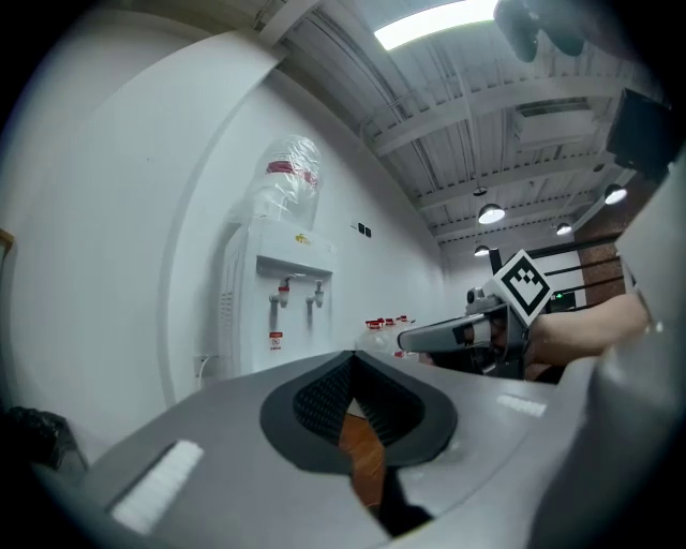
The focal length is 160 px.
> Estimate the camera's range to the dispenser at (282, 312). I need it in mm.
about 397 millimetres
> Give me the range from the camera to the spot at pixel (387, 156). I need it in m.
about 2.144 metres
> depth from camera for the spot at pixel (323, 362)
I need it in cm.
about 8.8 centimetres
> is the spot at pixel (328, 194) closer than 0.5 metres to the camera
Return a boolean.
false
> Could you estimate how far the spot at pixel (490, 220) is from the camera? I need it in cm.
about 216.4 centimetres
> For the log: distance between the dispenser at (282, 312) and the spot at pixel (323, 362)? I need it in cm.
about 34.7 centimetres
